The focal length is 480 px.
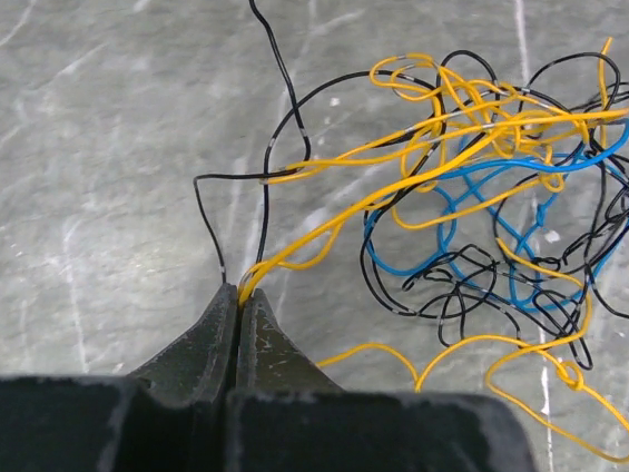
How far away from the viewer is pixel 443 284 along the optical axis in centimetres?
23.8

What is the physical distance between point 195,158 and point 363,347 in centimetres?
11.7

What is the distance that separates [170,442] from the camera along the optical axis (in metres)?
0.045

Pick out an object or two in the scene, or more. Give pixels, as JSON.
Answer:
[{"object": "yellow-orange strand", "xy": [318, 232]}]

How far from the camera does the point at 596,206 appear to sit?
10.18 inches

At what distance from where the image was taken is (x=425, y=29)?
9.71 inches

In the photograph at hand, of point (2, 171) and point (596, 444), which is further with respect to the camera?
point (596, 444)

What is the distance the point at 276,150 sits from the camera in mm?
225

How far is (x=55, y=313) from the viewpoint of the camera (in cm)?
19.9

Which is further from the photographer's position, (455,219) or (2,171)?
(455,219)

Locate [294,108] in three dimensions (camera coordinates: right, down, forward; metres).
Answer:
(-0.010, -0.060, 0.229)

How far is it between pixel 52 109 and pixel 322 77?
0.412 feet

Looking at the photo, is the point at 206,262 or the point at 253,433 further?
the point at 206,262

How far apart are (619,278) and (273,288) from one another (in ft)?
0.581

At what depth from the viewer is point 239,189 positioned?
22.0 centimetres

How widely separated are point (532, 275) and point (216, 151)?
16.6 centimetres

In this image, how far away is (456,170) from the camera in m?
0.233

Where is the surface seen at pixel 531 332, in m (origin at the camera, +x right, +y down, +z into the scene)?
(0.105, 0.047, 0.246)
